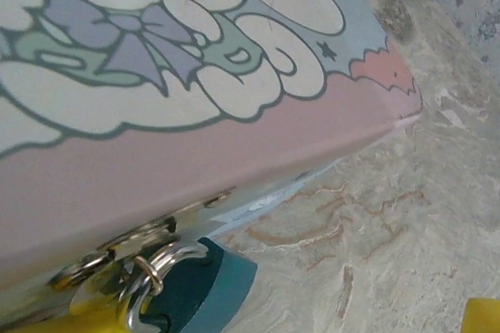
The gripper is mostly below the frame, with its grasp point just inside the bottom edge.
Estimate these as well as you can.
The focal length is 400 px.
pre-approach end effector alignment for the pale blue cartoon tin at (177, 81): 2 cm left, then 6 cm up
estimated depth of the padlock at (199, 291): 9 cm
